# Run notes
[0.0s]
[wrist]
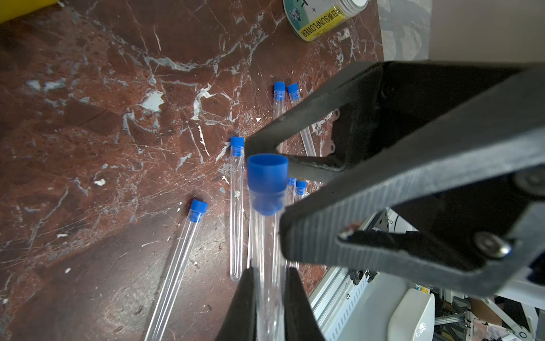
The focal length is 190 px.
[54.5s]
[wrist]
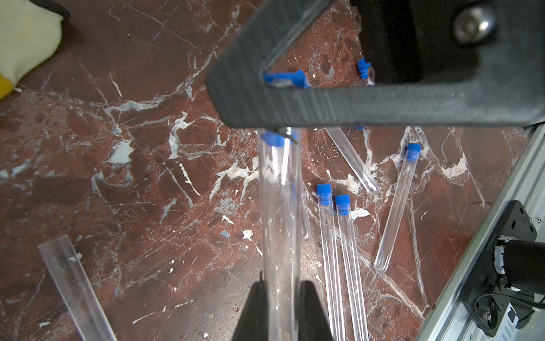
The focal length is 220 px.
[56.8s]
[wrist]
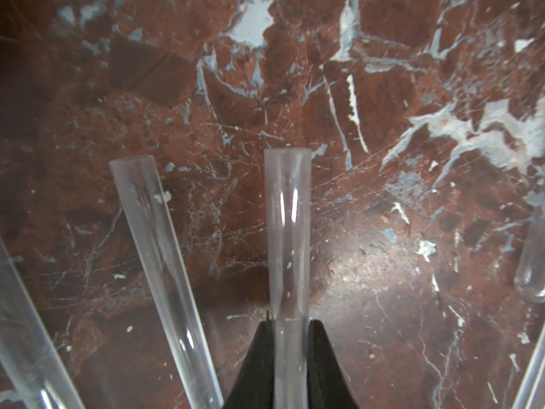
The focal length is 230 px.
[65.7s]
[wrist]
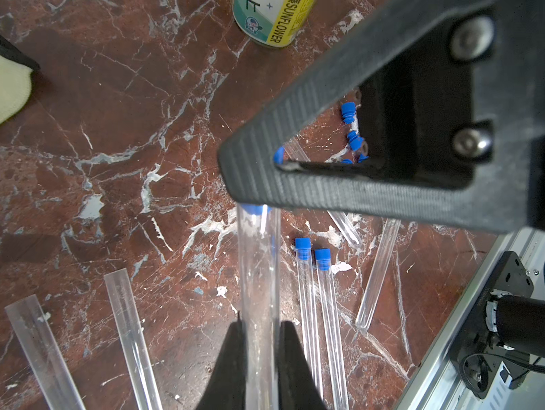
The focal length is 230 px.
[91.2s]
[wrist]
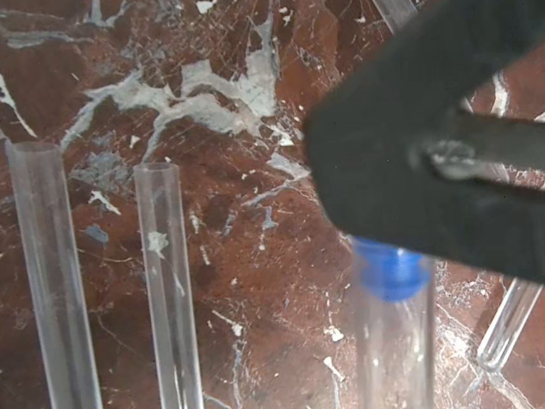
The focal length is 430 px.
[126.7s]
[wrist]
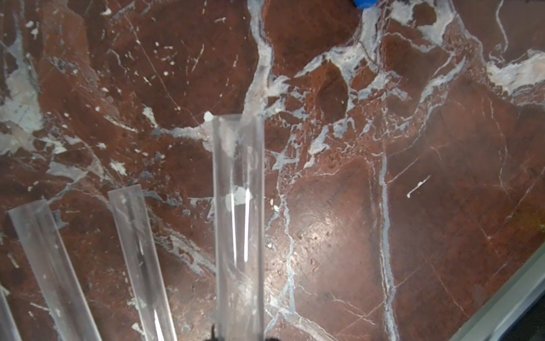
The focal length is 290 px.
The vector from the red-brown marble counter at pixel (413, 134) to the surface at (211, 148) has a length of 0.115 m.
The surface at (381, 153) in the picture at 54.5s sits 0.278 m from the camera.
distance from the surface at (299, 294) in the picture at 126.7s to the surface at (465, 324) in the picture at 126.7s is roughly 0.110 m
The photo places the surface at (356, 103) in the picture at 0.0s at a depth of 0.100 m.
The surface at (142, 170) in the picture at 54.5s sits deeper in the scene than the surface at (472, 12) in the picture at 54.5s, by 0.149 m.
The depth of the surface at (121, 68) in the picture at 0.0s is 0.161 m.
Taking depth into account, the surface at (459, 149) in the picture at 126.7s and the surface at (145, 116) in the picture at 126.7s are 0.178 m apart.
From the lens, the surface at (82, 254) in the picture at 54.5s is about 0.174 m away.
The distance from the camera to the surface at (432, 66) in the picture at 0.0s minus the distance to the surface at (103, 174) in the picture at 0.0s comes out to -0.078 m.
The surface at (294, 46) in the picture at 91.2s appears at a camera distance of 0.204 m.
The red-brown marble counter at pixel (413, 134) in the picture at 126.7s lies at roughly 0.177 m from the camera.
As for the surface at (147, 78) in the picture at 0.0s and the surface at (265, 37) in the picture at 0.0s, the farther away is the surface at (265, 37) in the picture at 0.0s.
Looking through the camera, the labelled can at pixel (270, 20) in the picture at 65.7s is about 0.230 m away.
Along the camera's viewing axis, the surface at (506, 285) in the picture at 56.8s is 0.111 m out.
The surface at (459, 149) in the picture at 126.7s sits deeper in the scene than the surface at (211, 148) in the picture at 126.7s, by 0.034 m.
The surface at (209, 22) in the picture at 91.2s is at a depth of 0.204 m.
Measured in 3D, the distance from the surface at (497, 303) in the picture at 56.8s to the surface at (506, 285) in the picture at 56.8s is 0.010 m.
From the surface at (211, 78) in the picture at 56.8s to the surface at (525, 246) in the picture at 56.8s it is 0.169 m.
